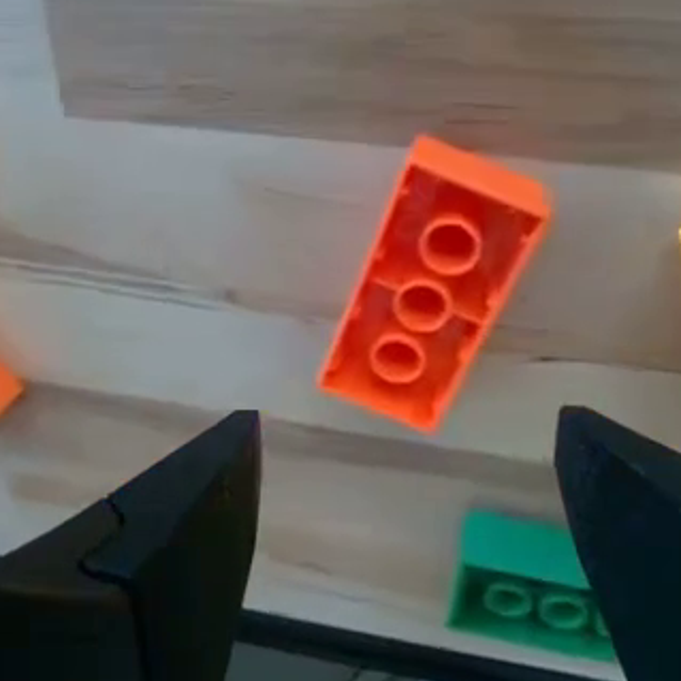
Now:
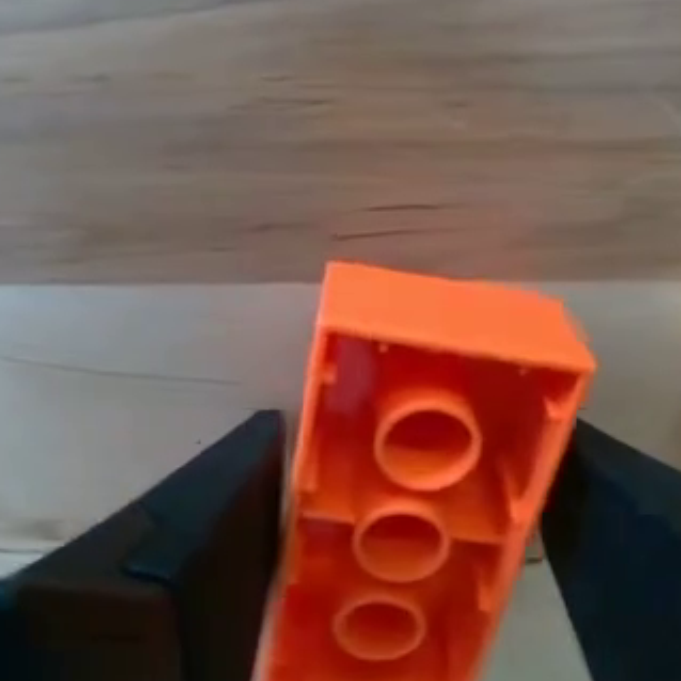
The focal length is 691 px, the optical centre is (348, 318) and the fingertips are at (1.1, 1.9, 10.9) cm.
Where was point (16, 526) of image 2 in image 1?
[213, 290]
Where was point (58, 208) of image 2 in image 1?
[282, 87]
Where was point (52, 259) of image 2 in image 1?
[271, 119]
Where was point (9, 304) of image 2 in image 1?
[241, 145]
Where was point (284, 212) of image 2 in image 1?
[414, 102]
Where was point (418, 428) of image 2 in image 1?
[447, 235]
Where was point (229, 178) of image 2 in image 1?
[383, 78]
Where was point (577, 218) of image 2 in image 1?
[590, 123]
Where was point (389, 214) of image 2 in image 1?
[477, 109]
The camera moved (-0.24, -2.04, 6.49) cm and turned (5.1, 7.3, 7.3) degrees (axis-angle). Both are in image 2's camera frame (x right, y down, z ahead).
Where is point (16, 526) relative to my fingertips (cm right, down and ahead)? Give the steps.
In image 1: (213, 290)
Lens distortion: small
Without the rotation = (213, 290) rotated by (-5.1, -7.3, -7.3) degrees = (120, 375)
Disparity in y = 375 - 526 = -151 px
Pixels from centre = 375 - 318 = 57 px
Depth = (focal length × move down - pixels from centre × move ahead) / disparity = (691 × (-2.04) - 57 × 6.49) / (-151) = (-1409.64 - 369.93) / (-151) = -1779.57 / (-151) = 11.8 cm
Right of the camera = (x - centre x) × depth / focal length = (16 - 348) × 11.8 / 691 = -5.7 cm
Down from the camera = (y - centre y) × depth / focal length = (526 - 318) × 11.8 / 691 = 3.6 cm
From the fingertips = (right, down, depth) - fingertips = (-5.7, 3.6, 11.8) - (1.1, 1.9, 10.9) = (-6.8, 1.7, 0.9) cm
Would closing now pinch that exact spot? no
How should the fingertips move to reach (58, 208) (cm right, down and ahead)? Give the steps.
In image 1: (282, 87)
Lens distortion: small
Without the rotation = (282, 87) rotated by (-5.1, -7.3, -7.3) degrees = (169, 165)
Disparity in x = 169 - 58 = 111 px
Pixels from centre = 169 - 348 = -179 px
Depth = (focal length × move right - pixels from centre × move ahead) / disparity = (691 × (-0.24) - (-179) × 6.49) / 111 = (-165.84 - (-1161.71)) / 111 = 995.87 / 111 = 9.0 cm
Right of the camera = (x - centre x) × depth / focal length = (58 - 348) × 9.0 / 691 = -3.8 cm
Down from the camera = (y - centre y) × depth / focal length = (208 - 318) × 9.0 / 691 = -1.4 cm
From the fingertips = (right, down, depth) - fingertips = (-3.8, -1.4, 9.0) - (1.1, 1.9, 10.9) = (-4.9, -3.3, -1.9) cm
Would closing now pinch that exact spot? no
